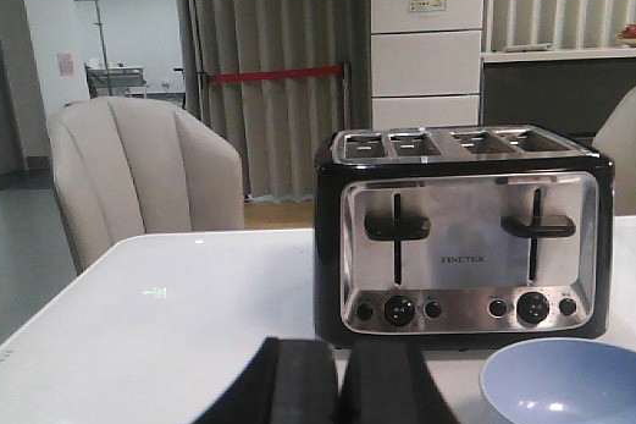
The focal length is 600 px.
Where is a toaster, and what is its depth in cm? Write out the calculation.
Position in the image: (462, 237)
Endpoints: (315, 237), (610, 237)
Apparent size = 610 - 315 = 295 px
Actual size ~ 24.9 cm
Distance from the camera = focal length * actual size / apparent size = 600 * 24.9 / 295 = 50.6 cm
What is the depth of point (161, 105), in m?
1.61
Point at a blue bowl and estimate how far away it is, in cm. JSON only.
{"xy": [595, 416], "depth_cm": 43.0}
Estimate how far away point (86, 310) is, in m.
0.67
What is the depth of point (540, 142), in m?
0.59
